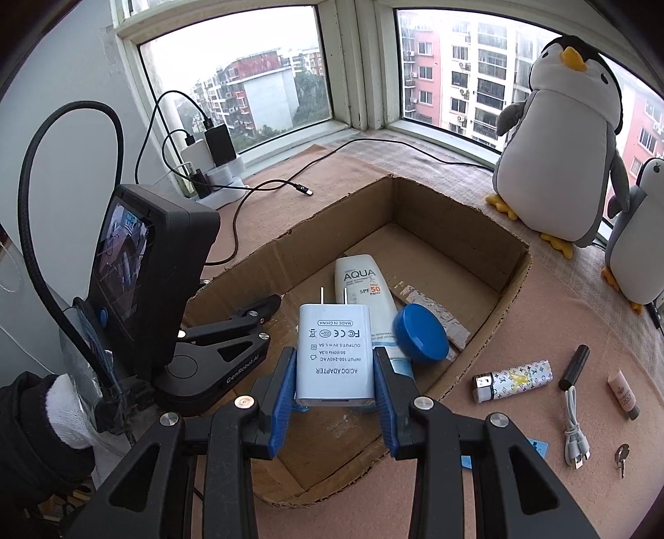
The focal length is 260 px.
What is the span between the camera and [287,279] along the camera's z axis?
24.1 cm

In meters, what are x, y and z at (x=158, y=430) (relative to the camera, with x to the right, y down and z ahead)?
(-0.055, 0.045, 0.058)

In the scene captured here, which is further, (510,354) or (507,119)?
(507,119)

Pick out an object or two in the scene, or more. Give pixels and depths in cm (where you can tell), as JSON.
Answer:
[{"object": "white charger", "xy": [332, 353], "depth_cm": 11.0}, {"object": "cardboard box", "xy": [513, 274]}, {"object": "sunscreen tube", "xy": [365, 290], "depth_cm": 20.7}, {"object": "blue lid", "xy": [421, 334], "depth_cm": 17.3}, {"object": "lighter", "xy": [513, 379], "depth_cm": 15.9}]

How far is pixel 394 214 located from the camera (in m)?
0.281

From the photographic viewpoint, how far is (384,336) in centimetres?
17.7

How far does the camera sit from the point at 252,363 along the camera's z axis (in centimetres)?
15.5

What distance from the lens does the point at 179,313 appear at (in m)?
0.100

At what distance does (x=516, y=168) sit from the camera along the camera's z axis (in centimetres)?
24.3

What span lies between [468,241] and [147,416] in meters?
0.282

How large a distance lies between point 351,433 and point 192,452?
12.7 cm

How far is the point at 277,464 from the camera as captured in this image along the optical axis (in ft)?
0.490

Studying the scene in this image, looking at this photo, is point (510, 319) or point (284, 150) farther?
point (284, 150)

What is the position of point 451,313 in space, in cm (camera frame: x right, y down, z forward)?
(10.5, 2.3, 21.0)

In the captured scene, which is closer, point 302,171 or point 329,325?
point 329,325

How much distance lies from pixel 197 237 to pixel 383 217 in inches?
8.87

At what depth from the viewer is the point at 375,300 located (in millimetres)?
199

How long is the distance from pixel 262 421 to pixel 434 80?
592mm
